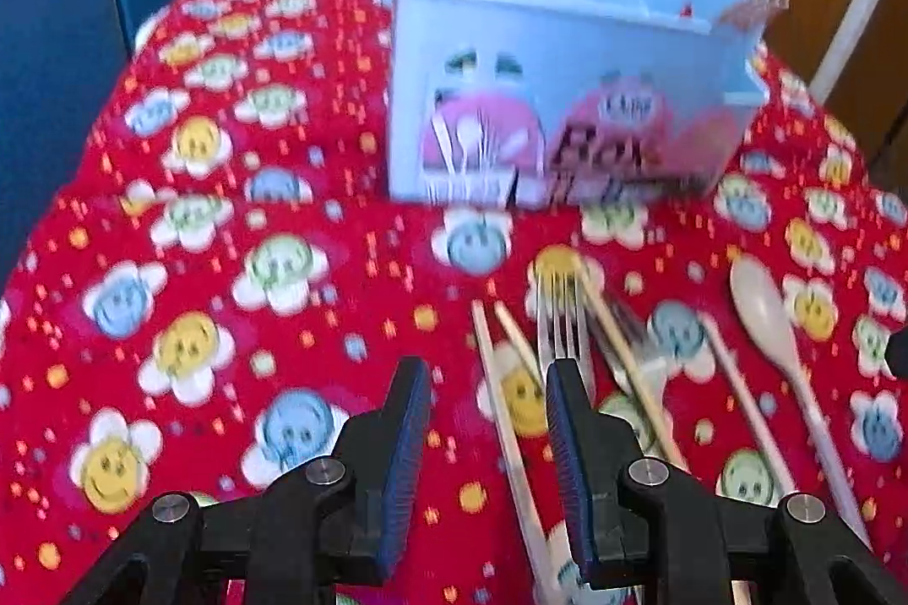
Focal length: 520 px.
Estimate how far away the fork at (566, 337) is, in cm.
21.0
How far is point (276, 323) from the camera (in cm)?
19.1
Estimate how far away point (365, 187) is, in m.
0.270
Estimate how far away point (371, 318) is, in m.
0.200
